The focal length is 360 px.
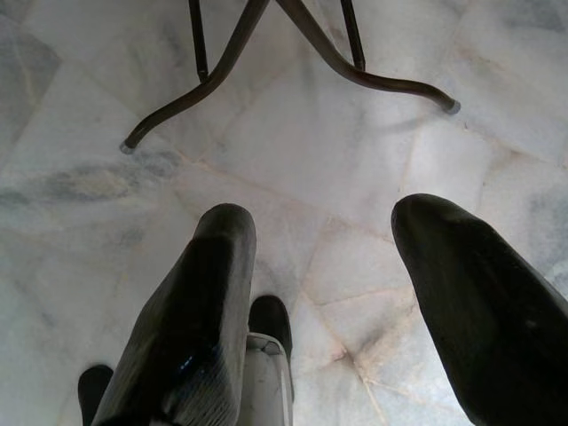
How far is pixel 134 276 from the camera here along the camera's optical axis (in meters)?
0.647

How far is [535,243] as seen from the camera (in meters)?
0.636

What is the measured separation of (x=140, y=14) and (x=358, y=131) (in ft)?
1.787

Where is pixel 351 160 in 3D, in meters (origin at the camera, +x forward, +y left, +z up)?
(0.670, -0.127, 0.094)

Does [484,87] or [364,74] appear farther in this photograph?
[484,87]

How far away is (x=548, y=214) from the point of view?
2.111 feet

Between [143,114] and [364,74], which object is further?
[143,114]

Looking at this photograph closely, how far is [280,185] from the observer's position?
0.666 m

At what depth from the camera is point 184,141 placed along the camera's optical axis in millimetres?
684

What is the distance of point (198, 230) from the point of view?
8.3 centimetres

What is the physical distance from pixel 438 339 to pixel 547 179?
2.411 ft

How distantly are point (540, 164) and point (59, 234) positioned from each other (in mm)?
905

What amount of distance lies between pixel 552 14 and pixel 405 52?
0.308m

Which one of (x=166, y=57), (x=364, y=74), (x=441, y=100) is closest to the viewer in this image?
(x=364, y=74)

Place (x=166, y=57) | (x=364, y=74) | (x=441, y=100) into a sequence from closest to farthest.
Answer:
1. (x=364, y=74)
2. (x=441, y=100)
3. (x=166, y=57)

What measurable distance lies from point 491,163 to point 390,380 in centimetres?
43.2

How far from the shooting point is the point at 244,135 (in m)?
0.683

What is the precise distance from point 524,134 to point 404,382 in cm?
50.5

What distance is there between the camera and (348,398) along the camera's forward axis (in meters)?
0.597

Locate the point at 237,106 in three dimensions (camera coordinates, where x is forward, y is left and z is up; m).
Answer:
(0.692, 0.091, 0.203)

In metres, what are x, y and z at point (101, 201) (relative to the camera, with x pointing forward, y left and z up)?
(0.671, 0.345, 0.016)

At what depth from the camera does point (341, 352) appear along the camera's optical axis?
609mm

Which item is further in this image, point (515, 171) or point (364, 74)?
point (515, 171)
